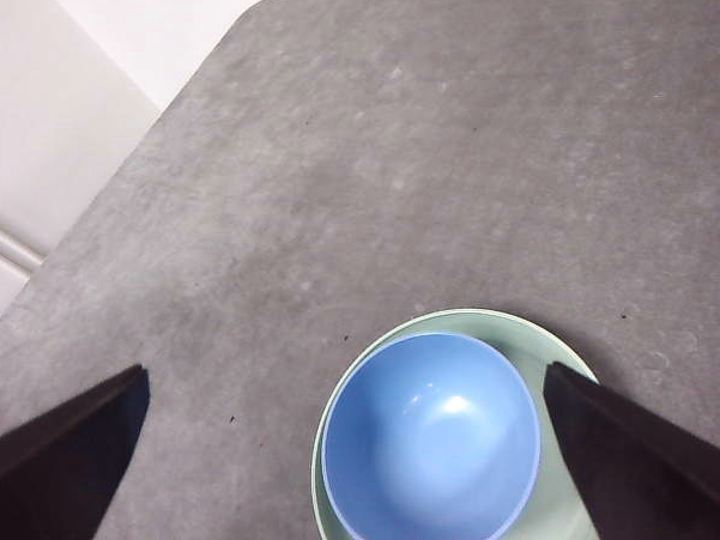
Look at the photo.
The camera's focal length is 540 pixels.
With 12 o'clock as straight ahead, which is closer to the direction of the green plate at 554,515 for a viewer at the camera looking where it looks: 9 o'clock or 3 o'clock?
3 o'clock
Which side of the frame, right or left, holds the green plate at 554,515?
right
